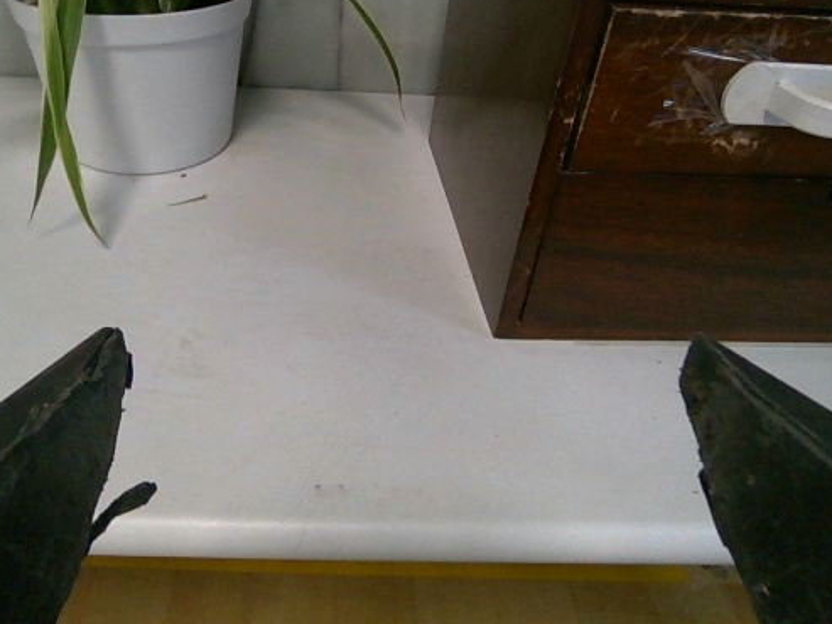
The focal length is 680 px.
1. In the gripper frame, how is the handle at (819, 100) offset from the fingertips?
7.5 inches right, then 0.9 inches down, then 7.3 inches forward
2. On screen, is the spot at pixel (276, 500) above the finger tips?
no
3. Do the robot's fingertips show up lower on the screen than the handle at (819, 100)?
yes
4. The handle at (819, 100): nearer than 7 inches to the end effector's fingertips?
no
